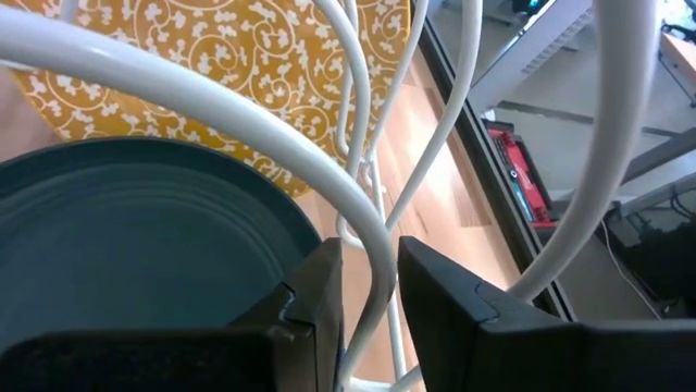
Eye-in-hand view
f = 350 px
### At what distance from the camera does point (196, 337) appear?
0.03 meters.

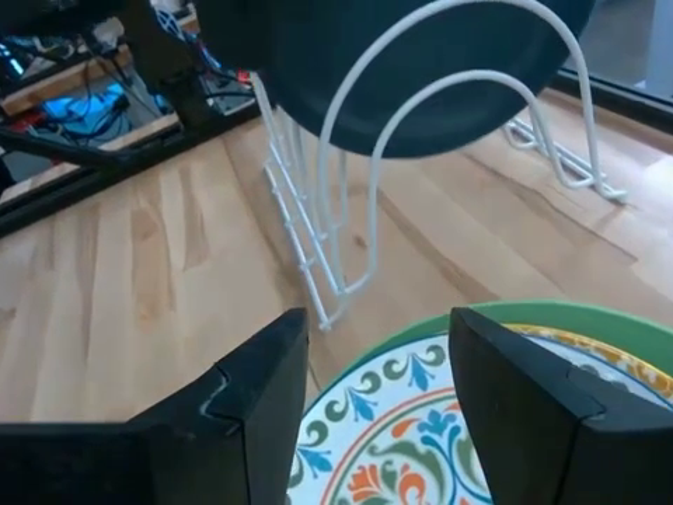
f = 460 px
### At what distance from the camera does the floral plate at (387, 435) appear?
0.23 meters.

